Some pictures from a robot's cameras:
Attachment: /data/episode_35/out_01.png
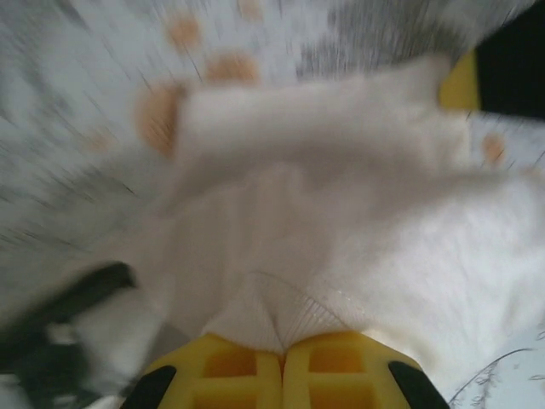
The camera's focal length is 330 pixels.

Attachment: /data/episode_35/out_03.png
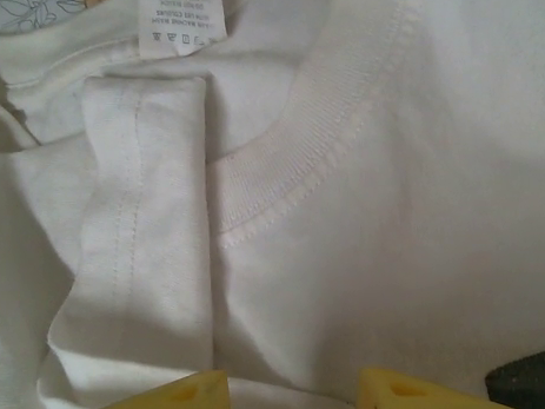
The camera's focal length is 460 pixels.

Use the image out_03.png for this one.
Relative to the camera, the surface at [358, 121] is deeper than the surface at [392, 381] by 1.9 in.
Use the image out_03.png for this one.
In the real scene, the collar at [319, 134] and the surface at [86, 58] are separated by 3.6 in, point to point.
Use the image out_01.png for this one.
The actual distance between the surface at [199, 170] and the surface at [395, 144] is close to 4.9 in.
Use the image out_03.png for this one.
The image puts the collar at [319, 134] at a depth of 5.2 in.
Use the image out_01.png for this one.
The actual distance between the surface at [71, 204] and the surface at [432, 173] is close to 8.3 in.
